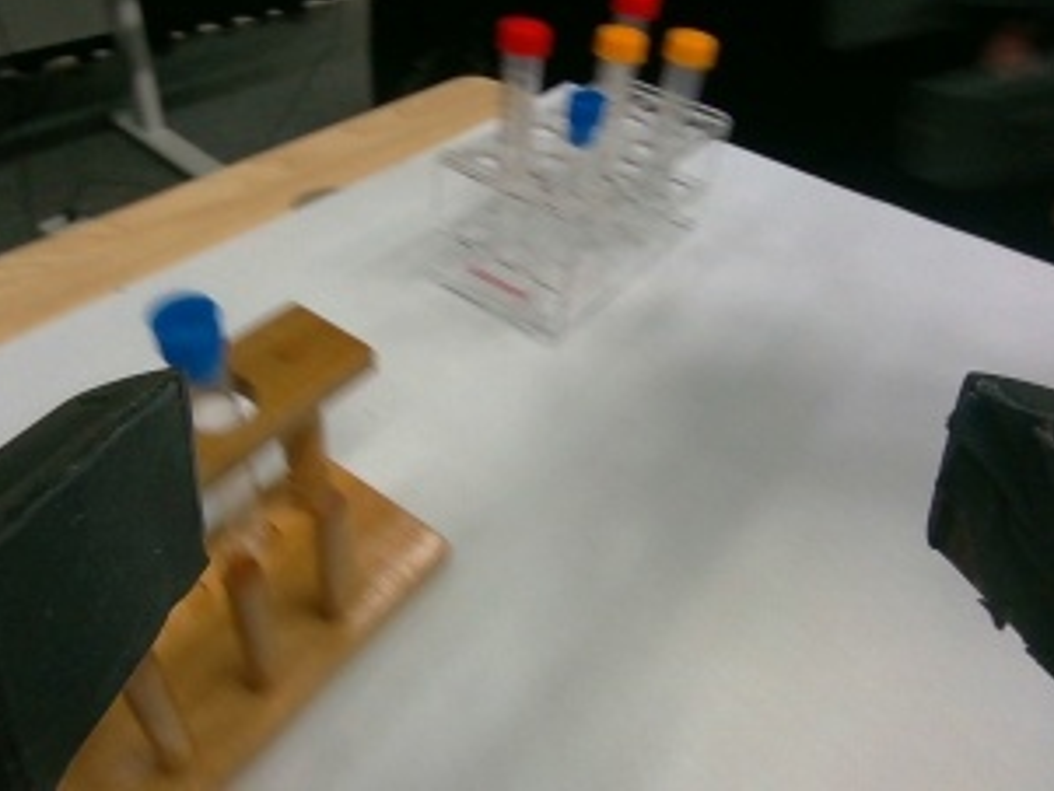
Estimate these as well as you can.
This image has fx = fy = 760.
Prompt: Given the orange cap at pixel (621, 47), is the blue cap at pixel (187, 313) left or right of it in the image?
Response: left

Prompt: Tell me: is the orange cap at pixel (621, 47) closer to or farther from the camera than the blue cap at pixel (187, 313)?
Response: farther

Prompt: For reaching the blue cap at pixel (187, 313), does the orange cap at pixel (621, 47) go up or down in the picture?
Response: down

